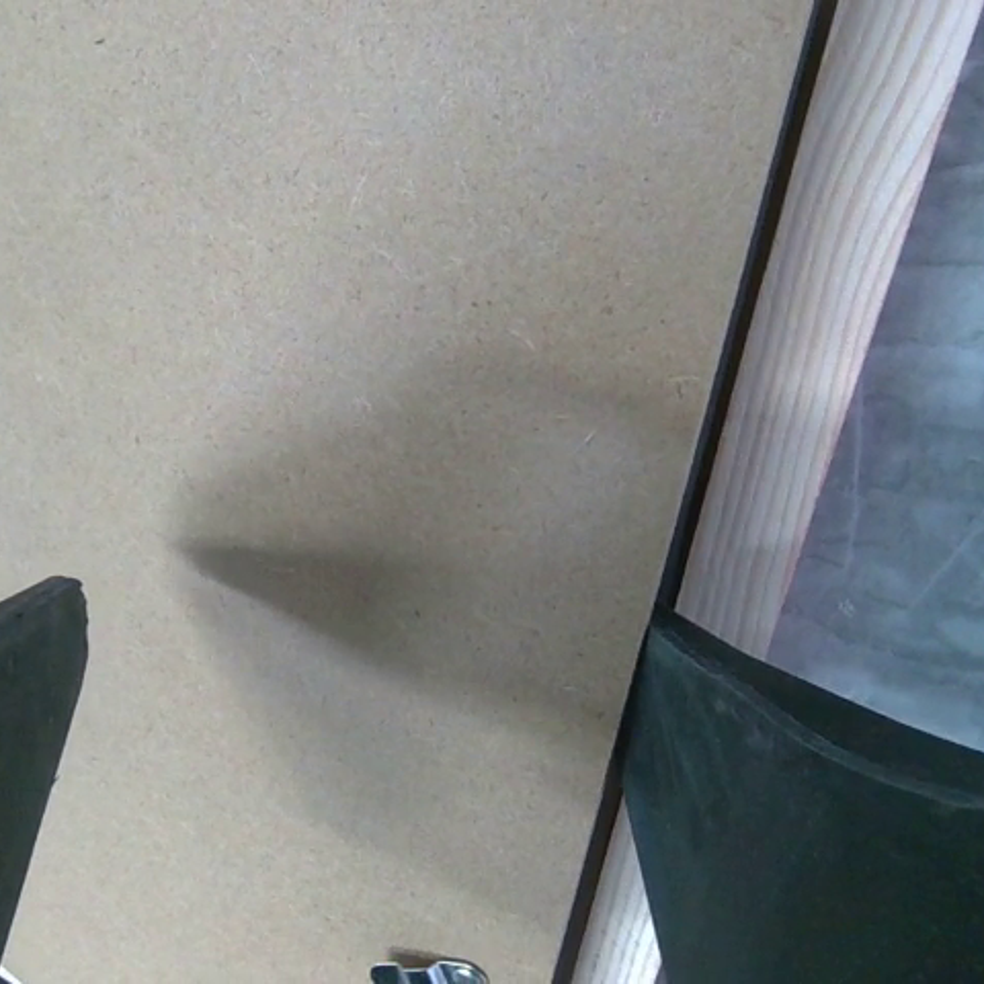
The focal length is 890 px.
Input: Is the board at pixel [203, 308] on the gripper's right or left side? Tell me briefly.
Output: I'm going with left.
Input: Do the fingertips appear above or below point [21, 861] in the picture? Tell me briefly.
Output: In the picture, the fingertips are above point [21, 861].
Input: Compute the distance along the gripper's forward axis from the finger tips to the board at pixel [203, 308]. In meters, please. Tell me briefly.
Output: 0.041 m more.
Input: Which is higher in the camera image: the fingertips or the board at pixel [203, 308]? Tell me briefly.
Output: In the camera image, the board at pixel [203, 308] appears higher than the fingertips.
